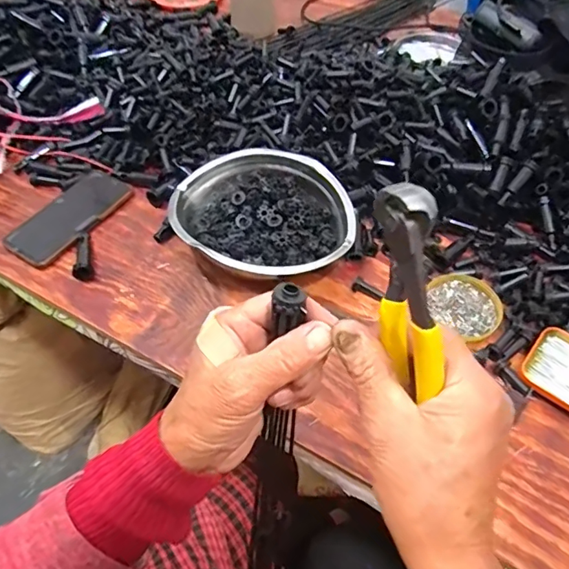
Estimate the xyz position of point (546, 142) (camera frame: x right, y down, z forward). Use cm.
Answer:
(33.3, -18.1, 63.0)

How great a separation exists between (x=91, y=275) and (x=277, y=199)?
24.2 centimetres

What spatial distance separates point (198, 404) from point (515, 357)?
1.235 feet

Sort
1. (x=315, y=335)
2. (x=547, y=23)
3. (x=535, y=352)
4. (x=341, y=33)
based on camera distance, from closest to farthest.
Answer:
(x=315, y=335) < (x=535, y=352) < (x=547, y=23) < (x=341, y=33)

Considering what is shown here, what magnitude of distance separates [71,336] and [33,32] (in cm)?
59.5

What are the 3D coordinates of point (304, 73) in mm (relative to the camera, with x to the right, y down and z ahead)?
(30, -322, 751)

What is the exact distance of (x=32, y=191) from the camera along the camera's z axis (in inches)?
27.22

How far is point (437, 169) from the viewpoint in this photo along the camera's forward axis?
592 millimetres

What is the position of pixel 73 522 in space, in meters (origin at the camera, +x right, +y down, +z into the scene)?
(-0.124, 0.139, 0.287)

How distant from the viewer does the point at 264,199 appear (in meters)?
0.619

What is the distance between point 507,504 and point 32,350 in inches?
38.33

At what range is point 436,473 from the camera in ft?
0.719

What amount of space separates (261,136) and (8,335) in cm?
70.5

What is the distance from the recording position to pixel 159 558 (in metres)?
0.547

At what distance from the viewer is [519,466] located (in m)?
0.451

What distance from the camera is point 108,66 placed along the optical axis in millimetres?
800

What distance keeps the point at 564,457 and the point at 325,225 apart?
13.43 inches

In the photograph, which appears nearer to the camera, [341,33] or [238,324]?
[238,324]

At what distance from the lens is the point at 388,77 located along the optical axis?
67.7 cm

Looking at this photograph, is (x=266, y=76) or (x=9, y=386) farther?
(x=9, y=386)

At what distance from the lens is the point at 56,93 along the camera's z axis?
0.770m

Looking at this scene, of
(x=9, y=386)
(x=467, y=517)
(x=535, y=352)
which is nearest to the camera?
(x=467, y=517)

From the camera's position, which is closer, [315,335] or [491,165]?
[315,335]
